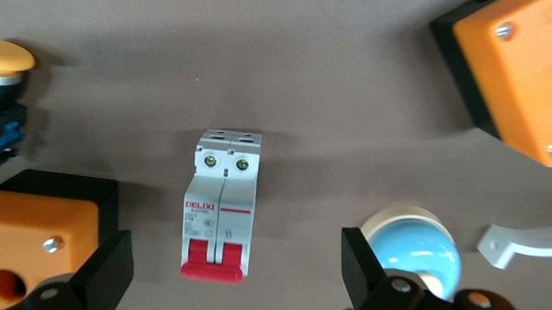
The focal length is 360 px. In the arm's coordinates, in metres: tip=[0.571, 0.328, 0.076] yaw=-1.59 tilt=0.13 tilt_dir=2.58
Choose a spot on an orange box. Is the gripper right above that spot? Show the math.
Orange box: at (29, 238)
Spot straight below the gripper: (240, 217)
Offset right in the picture ≈ -0.113 m
Offset up in the picture ≈ -0.014 m
Picture right, in the arm's axes = (cos(yaw), sin(yaw)) = (cos(-1.59), sin(-1.59)) = (-0.019, -1.000)
Picture up, in the arm's axes = (-sin(yaw), cos(yaw)) = (1.000, -0.019)
Move = offset right × picture right + offset up × picture up = -0.113 × (-0.019, -1.000) + (-0.014) × (1.000, -0.019) = (-0.012, 0.113) m
Goal = tip + move = (0.571, 0.328) + (-0.012, 0.113) = (0.559, 0.441) m
Distance to move = √((-0.012)² + 0.113²) = 0.114 m
Lined up (within 0.02 m)? 0.114 ≥ 0.02, so no
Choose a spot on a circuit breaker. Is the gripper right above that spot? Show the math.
Circuit breaker: at (222, 204)
Spot straight below the gripper: (240, 217)
Offset right in the picture ≈ -0.009 m
Offset up in the picture ≈ 0.007 m
Picture right, in the arm's axes = (cos(yaw), sin(yaw)) = (cos(-1.59), sin(-1.59)) = (-0.019, -1.000)
Picture up, in the arm's axes = (-sin(yaw), cos(yaw)) = (1.000, -0.019)
Move = offset right × picture right + offset up × picture up = -0.009 × (-0.019, -1.000) + 0.007 × (1.000, -0.019) = (0.007, 0.009) m
Goal = tip + move = (0.571, 0.328) + (0.007, 0.009) = (0.578, 0.337) m
Distance to move = √(0.007² + 0.009²) = 0.011 m
Lined up (within 0.02 m)? 0.011 < 0.02, so yes
